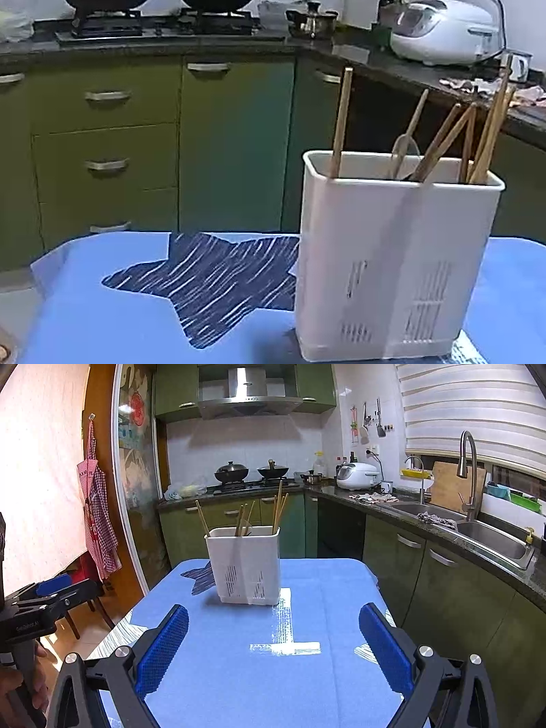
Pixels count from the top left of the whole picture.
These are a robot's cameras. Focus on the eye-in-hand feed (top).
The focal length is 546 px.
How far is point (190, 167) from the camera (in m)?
1.781
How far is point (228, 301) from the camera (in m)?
0.498
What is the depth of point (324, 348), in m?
0.424
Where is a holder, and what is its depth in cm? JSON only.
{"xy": [398, 261], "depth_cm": 39.6}
